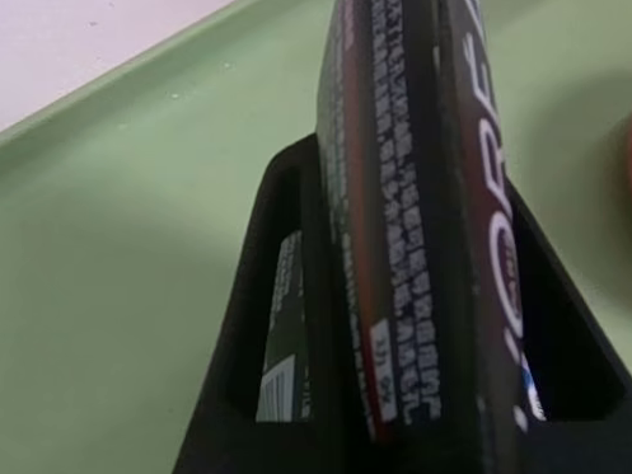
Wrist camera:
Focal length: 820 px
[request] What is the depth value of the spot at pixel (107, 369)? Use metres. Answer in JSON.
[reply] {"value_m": 0.18}
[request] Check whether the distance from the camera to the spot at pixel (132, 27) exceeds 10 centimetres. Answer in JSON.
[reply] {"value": true}
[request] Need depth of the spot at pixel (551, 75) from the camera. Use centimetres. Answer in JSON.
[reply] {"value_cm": 22}
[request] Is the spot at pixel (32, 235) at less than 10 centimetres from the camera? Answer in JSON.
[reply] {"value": false}
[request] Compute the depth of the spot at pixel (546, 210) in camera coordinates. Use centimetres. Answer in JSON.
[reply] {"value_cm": 21}
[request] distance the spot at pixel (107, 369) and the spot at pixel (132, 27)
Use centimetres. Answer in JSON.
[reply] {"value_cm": 9}
